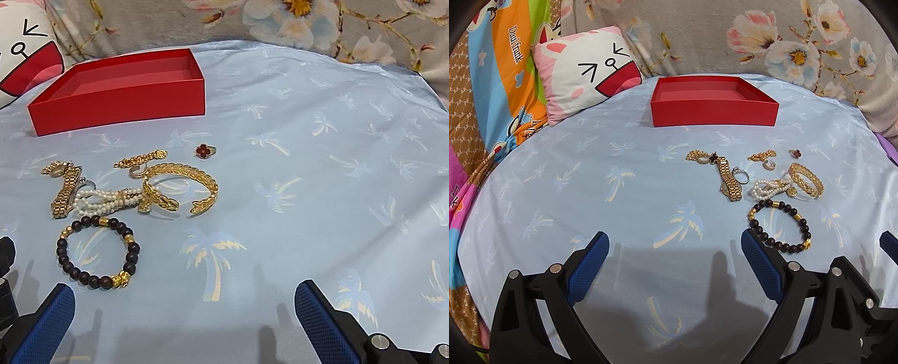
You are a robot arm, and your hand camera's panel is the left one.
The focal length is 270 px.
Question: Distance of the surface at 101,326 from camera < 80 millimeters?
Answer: no

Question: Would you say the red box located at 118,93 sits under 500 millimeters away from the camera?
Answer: yes

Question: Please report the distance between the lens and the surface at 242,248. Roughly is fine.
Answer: Around 175 millimeters.

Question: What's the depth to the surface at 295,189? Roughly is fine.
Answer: The camera is 228 millimeters from the surface at 295,189.

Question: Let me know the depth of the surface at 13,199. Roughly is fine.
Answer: Around 206 millimeters.

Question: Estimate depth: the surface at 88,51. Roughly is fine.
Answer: 618 millimeters or so.

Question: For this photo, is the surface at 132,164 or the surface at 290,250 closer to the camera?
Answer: The surface at 290,250 is closer to the camera.

